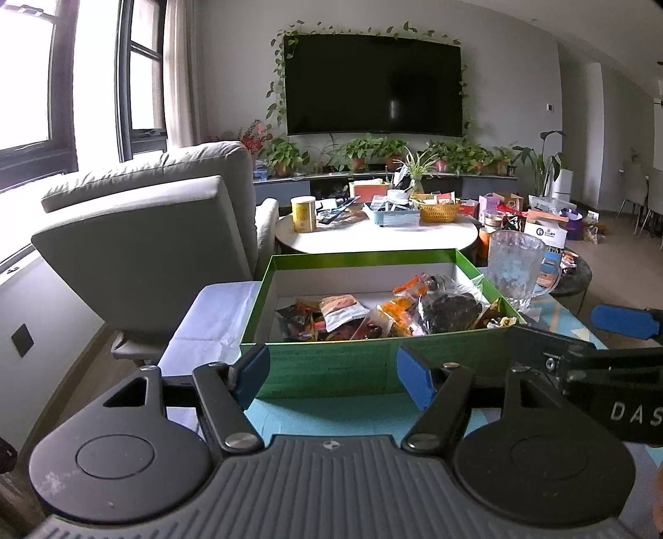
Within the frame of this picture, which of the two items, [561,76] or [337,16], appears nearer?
[337,16]

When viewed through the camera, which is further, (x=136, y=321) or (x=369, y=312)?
(x=136, y=321)

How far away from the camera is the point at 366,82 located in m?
2.222

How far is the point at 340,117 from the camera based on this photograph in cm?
236.0

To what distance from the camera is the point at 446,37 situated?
205.5 cm

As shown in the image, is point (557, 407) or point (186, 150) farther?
point (186, 150)

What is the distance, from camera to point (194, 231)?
1.911 feet

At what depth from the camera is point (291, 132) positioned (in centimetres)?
238.2

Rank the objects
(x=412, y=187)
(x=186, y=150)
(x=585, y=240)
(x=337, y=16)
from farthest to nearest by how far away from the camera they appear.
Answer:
(x=585, y=240) → (x=337, y=16) → (x=412, y=187) → (x=186, y=150)

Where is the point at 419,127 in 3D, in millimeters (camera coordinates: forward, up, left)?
(2436, 1330, -781)

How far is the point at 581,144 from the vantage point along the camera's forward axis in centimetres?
276.0

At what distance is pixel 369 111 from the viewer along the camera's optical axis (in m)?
2.345

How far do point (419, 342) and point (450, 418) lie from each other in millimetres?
194

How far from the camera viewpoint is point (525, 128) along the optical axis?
8.193 ft

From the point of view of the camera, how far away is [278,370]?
10.54 inches

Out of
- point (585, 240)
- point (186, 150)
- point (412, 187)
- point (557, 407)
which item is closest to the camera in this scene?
point (557, 407)

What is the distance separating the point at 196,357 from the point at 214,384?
29.2 cm

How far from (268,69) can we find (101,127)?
1465 millimetres

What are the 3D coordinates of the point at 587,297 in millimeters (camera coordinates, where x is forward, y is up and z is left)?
(1357, -112, -1501)

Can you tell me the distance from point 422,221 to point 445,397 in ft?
3.637

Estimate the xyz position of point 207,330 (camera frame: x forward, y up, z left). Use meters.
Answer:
(0.393, -0.070, 0.168)

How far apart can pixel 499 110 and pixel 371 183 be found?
2.182 metres

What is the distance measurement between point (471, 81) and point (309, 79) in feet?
4.938
